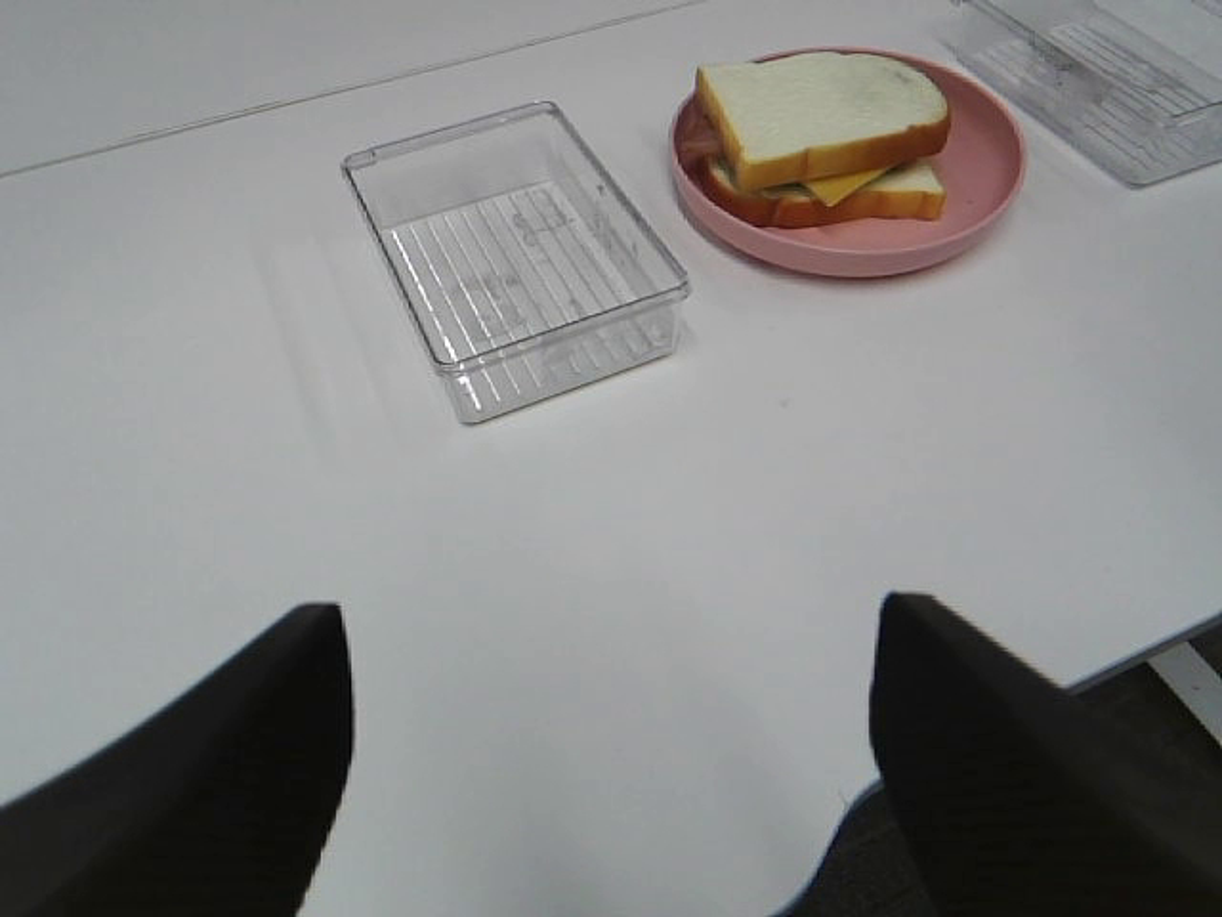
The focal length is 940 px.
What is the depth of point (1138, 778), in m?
0.077
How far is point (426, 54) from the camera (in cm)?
71.2
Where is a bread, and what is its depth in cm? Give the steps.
Position in the image: (816, 113)
Endpoints: (717, 129), (946, 99)
Size in the image = sqrt((946 - 717)^2 + (129 - 99)^2) = 231 px
Physical size ≈ 13.5 cm
Depth = focal length * physical size / size in the image = 940 * 13.5 / 231 = 54.9 cm
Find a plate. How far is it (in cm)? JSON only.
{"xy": [982, 161], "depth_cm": 57.5}
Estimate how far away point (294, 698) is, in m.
0.100
